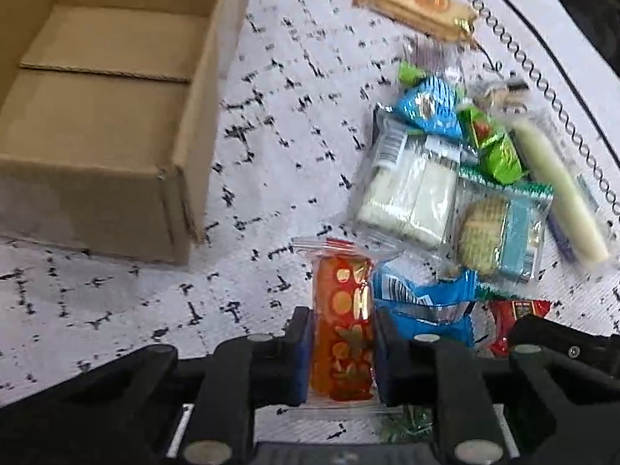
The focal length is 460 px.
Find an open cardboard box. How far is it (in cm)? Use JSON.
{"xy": [75, 73], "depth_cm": 26.3}
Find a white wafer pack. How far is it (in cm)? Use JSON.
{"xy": [411, 184], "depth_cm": 25.2}
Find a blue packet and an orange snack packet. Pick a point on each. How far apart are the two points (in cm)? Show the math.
Blue packet: at (426, 296), depth ~ 23.2 cm
Orange snack packet: at (342, 321), depth ~ 13.1 cm
Offset in the image plane ~ 4.5 cm
Depth offset = 23.2 - 13.1 = 10.1 cm
Total distance = sqrt(offset in the image plane**2 + depth offset**2) = sqrt(4.5**2 + 10.1**2) = 11.1 cm
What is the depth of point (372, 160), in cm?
26.3
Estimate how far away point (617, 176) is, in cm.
33.2
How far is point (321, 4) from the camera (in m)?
0.34
